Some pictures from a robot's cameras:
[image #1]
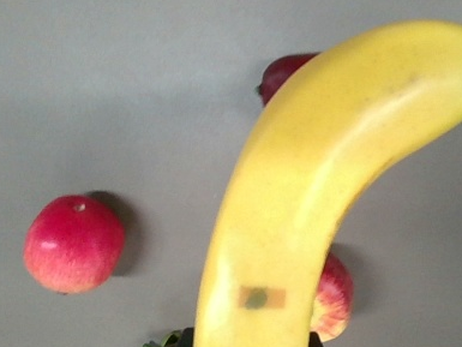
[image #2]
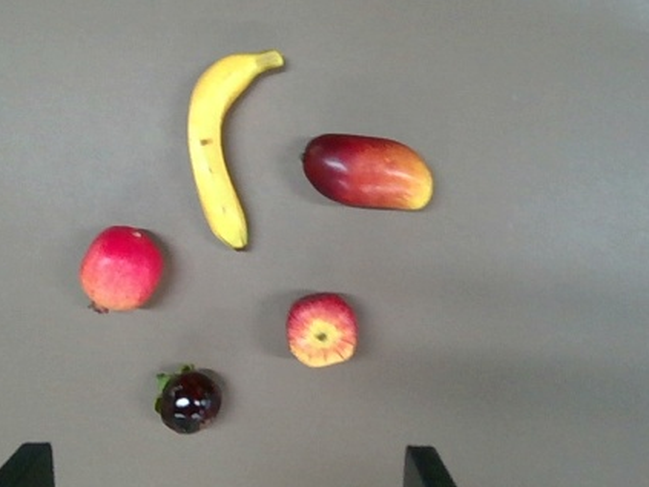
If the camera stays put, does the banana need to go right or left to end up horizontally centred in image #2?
right
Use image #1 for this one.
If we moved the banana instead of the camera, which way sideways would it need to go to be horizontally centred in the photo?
left
